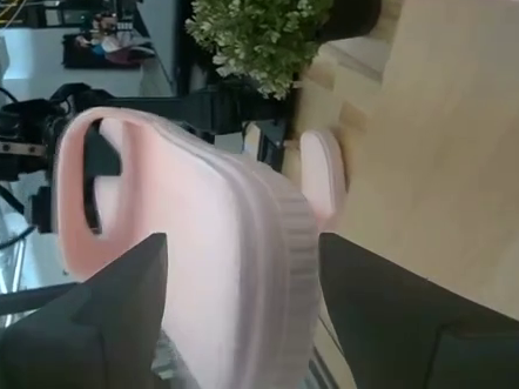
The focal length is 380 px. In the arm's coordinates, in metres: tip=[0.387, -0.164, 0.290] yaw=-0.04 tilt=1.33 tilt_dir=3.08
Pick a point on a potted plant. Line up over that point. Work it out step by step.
Potted plant: pixel (263, 13)
Spot straight below the gripper: (308, 238)
Gap right in the picture: about -0.292 m
Gap up in the picture: about 0.084 m
Picture right, in the arm's axes = (cos(yaw), sin(yaw)) = (cos(-0.04), sin(-0.04)) = (0.999, -0.040)
Picture up, in the arm's axes = (-sin(yaw), cos(yaw)) = (0.040, 0.999)
Move = gap right * picture right + gap up * picture up = -0.292 * (0.999, -0.040) + 0.084 * (0.040, 0.999) = (-0.288, 0.096) m
Goal = tip + move = (0.387, -0.164) + (-0.288, 0.096) = (0.099, -0.068) m
Length of the move = sqrt((-0.288)^2 + 0.096^2) = 0.304 m
Lined up already (within 0.02 m)? 0.304 >= 0.02, so no
